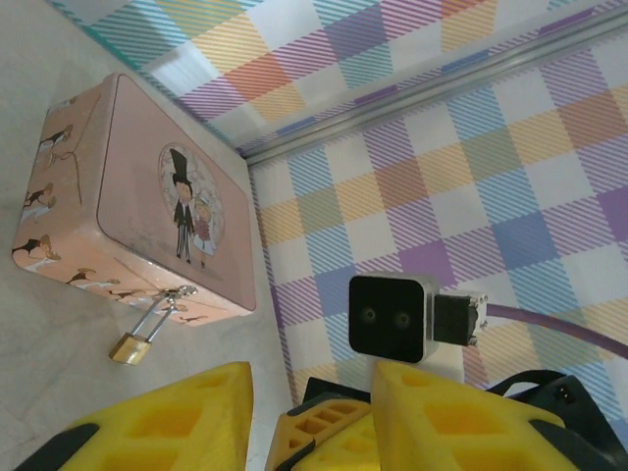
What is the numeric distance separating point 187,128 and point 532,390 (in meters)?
0.59

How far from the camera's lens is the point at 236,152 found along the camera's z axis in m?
0.85

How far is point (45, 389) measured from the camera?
289mm

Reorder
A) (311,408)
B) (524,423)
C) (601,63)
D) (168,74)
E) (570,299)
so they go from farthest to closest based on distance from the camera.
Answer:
(601,63) → (570,299) → (168,74) → (311,408) → (524,423)

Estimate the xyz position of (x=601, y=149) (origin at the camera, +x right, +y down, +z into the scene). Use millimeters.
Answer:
(519, -154, 674)

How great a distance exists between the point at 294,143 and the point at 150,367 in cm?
57.3

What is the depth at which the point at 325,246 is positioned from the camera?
80.4 centimetres

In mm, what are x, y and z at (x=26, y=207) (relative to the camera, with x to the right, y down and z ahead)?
(-231, -24, 312)

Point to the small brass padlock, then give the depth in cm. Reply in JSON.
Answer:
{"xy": [132, 345], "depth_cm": 35.5}

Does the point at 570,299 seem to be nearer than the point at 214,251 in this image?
No

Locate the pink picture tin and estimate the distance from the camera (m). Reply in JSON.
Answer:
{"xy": [147, 196], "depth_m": 0.336}

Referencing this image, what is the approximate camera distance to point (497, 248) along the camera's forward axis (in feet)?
2.29

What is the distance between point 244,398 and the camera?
8.2 cm

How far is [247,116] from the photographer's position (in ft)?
2.45

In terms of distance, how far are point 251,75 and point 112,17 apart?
22.3cm

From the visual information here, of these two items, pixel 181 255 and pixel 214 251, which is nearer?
pixel 181 255

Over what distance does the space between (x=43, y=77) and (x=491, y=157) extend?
0.70 metres

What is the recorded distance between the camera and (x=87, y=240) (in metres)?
0.28

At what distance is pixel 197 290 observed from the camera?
0.38m
